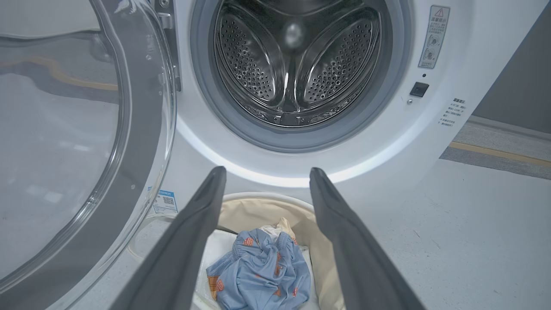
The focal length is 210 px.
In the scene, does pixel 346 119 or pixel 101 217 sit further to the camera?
pixel 346 119

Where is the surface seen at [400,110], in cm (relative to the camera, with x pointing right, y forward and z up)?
(21.1, 35.5, 6.9)

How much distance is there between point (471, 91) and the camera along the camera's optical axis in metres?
0.309

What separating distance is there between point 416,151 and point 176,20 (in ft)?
1.482

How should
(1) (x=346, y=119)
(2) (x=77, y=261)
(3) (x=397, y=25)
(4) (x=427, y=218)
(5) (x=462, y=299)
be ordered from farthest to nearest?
(4) (x=427, y=218) → (5) (x=462, y=299) → (1) (x=346, y=119) → (3) (x=397, y=25) → (2) (x=77, y=261)

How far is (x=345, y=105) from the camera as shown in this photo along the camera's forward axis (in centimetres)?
38.9

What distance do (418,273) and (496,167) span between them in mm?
959

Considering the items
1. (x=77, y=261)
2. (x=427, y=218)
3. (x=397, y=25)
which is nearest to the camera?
(x=77, y=261)

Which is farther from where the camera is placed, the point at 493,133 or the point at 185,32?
the point at 493,133

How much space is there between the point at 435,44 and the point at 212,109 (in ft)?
1.185

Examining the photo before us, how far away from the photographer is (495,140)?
3.562ft

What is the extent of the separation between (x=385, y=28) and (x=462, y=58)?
115mm

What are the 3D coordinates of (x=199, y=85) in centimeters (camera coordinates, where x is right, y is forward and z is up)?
(-12.8, 35.7, 11.1)

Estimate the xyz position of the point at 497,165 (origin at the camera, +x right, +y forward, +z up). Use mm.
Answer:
(1222, 1106, -79)

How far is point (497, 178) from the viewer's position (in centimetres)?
101.0

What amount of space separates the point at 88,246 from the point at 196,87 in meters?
0.268

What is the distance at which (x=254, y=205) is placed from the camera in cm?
48.4

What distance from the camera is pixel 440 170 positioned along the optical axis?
1.002 m

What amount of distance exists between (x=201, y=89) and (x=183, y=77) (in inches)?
1.39

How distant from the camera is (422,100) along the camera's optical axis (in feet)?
1.115

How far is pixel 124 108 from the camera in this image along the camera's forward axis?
0.794 ft

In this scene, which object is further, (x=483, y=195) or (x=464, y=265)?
(x=483, y=195)

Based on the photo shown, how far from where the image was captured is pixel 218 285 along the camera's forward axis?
0.352 metres
